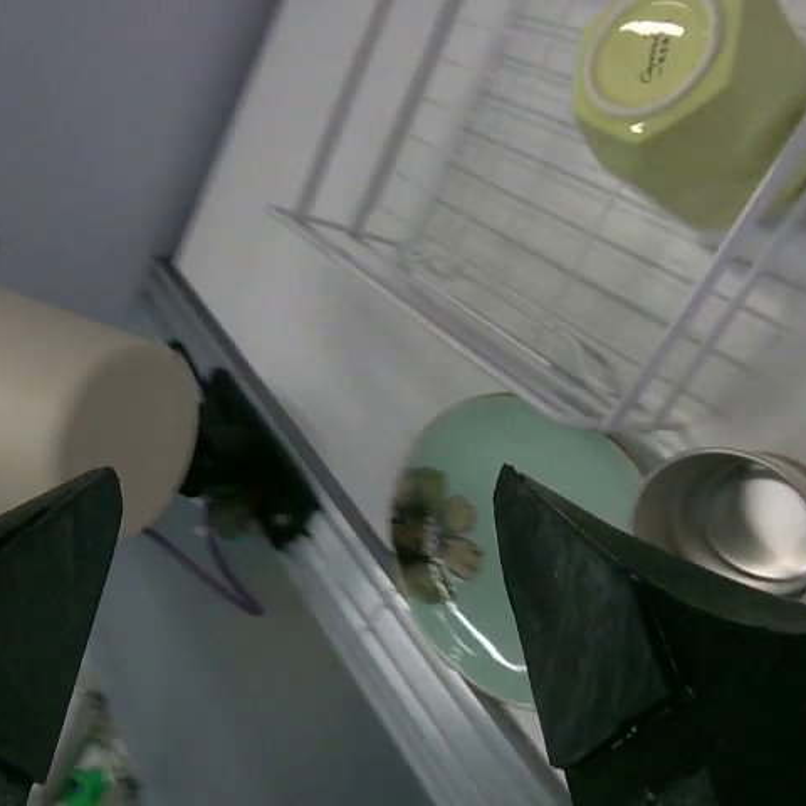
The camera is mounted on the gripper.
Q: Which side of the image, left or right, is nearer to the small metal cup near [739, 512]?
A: Right.
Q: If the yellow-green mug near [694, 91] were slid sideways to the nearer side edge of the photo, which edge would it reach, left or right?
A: Right.
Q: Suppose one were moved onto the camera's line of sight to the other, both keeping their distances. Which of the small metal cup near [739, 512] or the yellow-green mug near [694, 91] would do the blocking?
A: The yellow-green mug.
